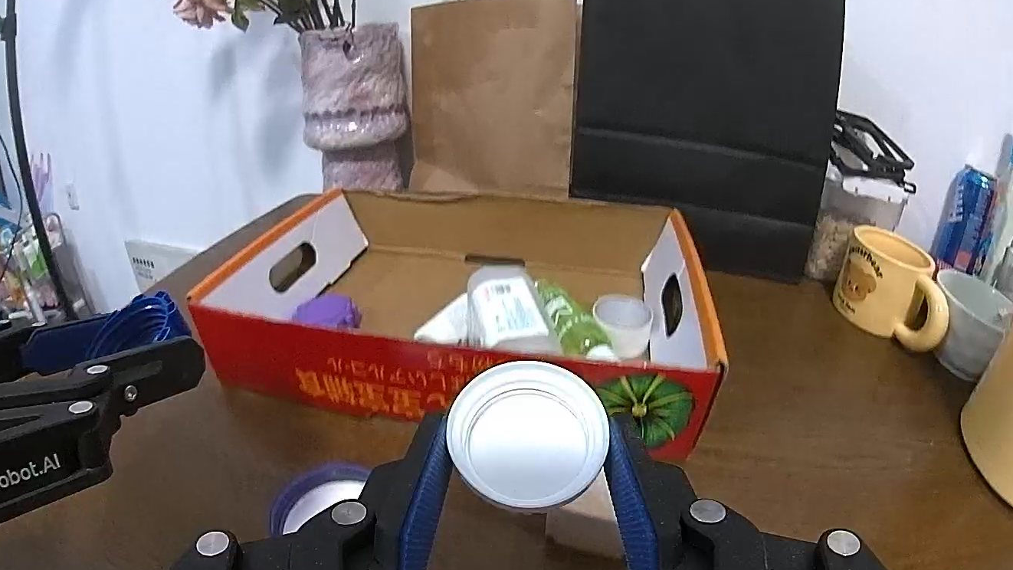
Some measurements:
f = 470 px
Q1. If the robot grabbed at the view's centre and missed the yellow mug, on which side of the yellow mug did that attempt land, left or right?
A1. Left.

Q2. If the two objects were slid sideways until they lined up along the camera's line of sight, which would be blocked from view, the white cap @ column 526, row 443 or the yellow mug?
A2. The yellow mug.

Q3. If the green bottle @ column 574, row 317 tows the yellow mug behind it, which way is the pair heading in the image, right or left?
A3. Left.

Q4. If a portrait-mode effect kept the foreground crisp and blurred the background, which of the white cap @ column 526, row 443 or the yellow mug would end up sharper?
A4. The white cap.

